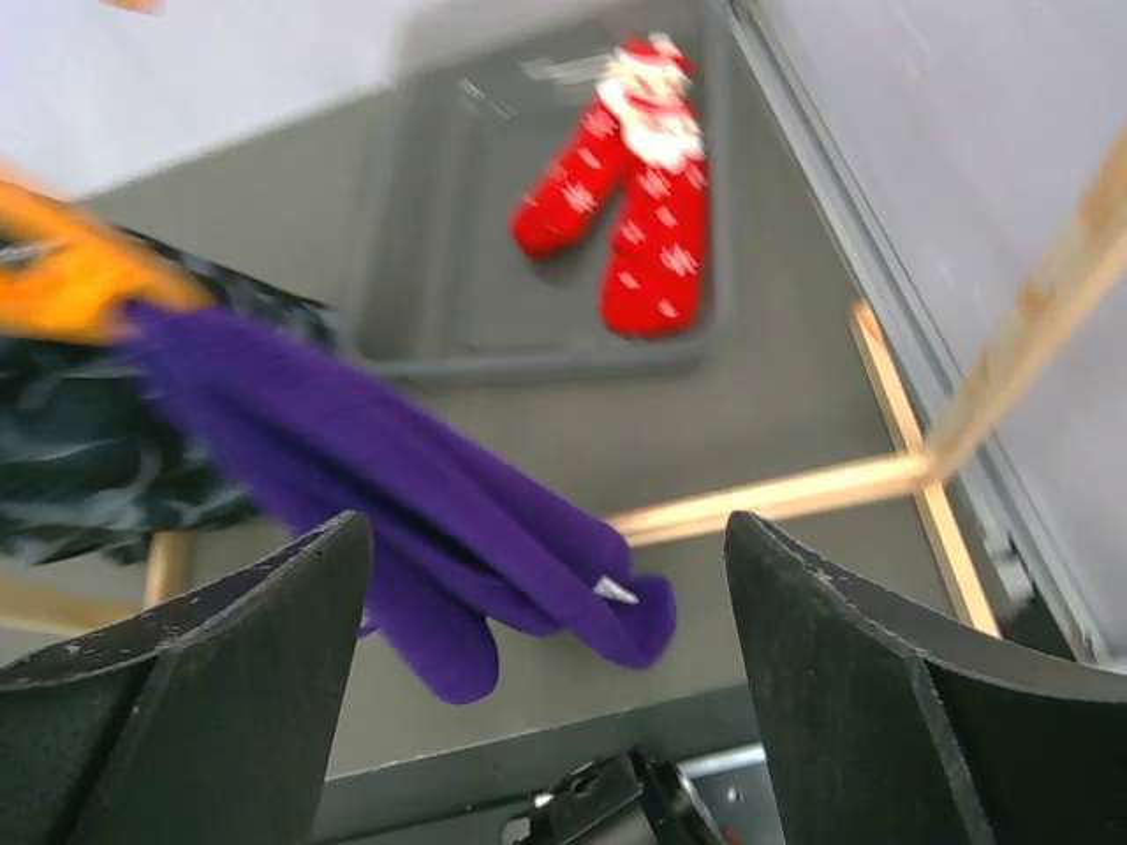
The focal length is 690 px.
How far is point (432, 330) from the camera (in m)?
0.625
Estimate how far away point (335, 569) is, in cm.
12.2
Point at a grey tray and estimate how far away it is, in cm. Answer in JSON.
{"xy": [455, 307], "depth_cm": 63.0}
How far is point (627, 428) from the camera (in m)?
0.542
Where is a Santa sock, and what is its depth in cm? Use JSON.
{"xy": [652, 289], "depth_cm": 57.5}
